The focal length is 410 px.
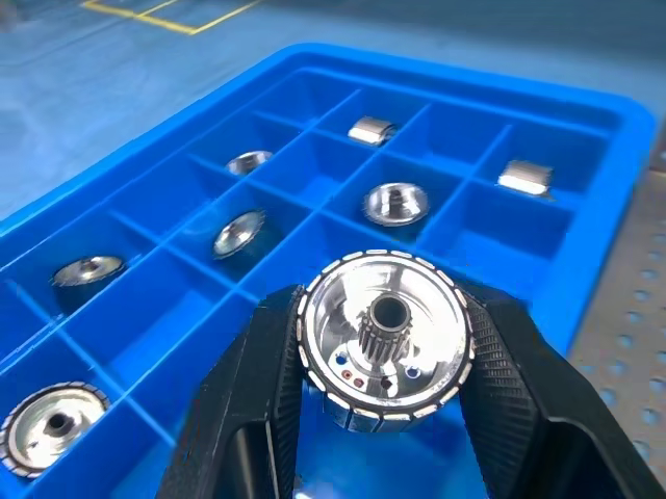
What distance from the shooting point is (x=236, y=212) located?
23.8 centimetres

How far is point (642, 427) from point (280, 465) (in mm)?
172

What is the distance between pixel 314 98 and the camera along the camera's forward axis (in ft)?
1.080

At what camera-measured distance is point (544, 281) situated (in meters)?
0.145

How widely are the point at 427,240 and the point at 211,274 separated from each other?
0.332 ft

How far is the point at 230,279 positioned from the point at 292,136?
0.395ft

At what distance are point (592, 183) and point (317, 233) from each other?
0.128 metres

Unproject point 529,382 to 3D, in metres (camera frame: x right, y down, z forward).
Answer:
(0.030, 0.020, 0.061)

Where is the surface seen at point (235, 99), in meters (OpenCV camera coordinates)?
(-0.063, -0.104, 0.287)

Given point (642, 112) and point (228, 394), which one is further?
point (642, 112)

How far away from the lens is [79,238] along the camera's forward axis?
0.741 feet

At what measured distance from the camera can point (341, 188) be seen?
226 mm

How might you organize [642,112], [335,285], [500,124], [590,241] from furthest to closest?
[500,124], [642,112], [590,241], [335,285]

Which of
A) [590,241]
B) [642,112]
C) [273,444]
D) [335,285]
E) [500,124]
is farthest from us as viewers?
[500,124]

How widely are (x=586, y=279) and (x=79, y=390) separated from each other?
7.94 inches

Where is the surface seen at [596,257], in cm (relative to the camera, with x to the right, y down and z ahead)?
(9.8, 0.3, 14.8)

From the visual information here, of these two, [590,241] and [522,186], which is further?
[522,186]

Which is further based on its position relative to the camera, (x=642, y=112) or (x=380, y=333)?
(x=642, y=112)

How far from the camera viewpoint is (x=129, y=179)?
0.242m

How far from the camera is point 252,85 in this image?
296mm

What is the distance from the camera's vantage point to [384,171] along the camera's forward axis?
25.1cm

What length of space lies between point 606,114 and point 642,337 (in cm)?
11.8

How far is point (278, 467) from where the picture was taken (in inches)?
2.48
